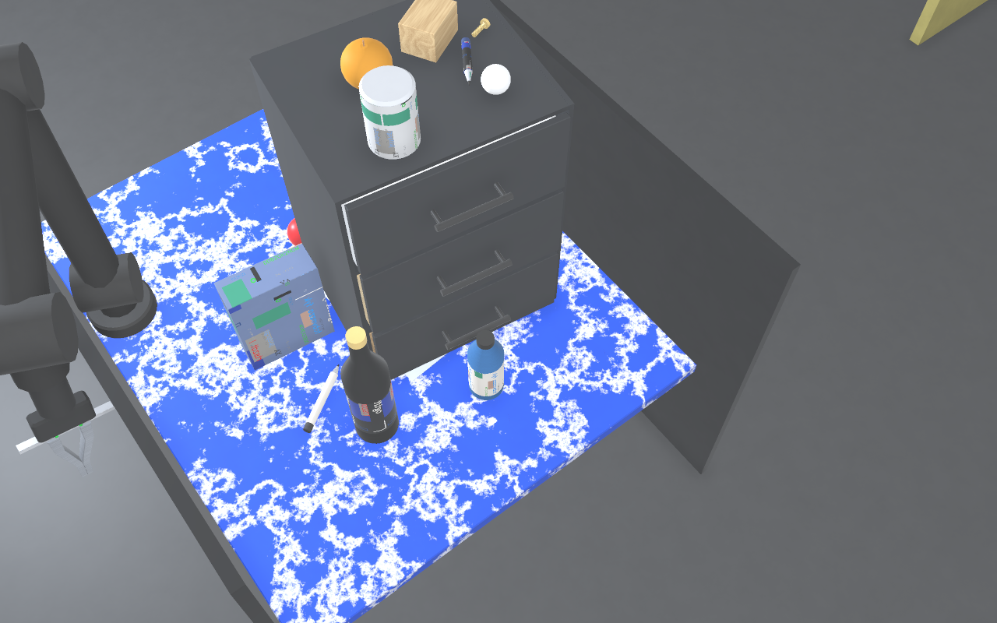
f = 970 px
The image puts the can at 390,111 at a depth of 1.26 m.
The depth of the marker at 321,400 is 1.70 m.
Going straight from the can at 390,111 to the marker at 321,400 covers 0.63 m.
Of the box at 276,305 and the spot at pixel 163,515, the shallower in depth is the box at 276,305.
